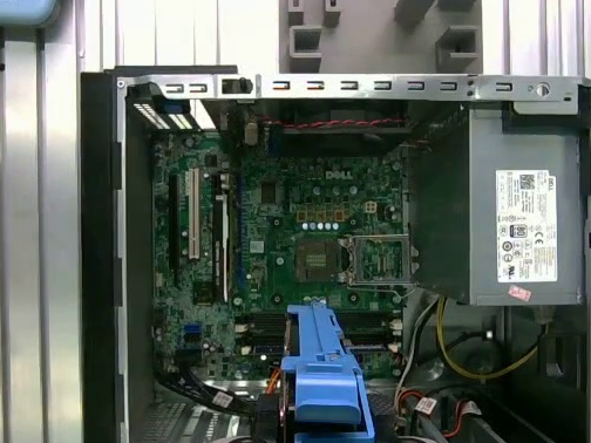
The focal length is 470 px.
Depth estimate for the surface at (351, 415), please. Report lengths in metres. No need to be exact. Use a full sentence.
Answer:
The estimated depth of the surface at (351, 415) from the camera is 0.12 metres.
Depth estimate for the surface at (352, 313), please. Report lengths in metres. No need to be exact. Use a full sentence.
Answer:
The estimated depth of the surface at (352, 313) from the camera is 0.45 metres.
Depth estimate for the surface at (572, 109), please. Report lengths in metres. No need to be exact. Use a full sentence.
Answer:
The estimated depth of the surface at (572, 109) from the camera is 0.31 metres.
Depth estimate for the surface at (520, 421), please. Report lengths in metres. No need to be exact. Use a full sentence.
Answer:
The estimated depth of the surface at (520, 421) from the camera is 0.39 metres.
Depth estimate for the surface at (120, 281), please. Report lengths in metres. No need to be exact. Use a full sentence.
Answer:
The estimated depth of the surface at (120, 281) from the camera is 0.30 metres.
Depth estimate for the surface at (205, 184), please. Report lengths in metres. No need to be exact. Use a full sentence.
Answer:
The estimated depth of the surface at (205, 184) from the camera is 0.45 metres.
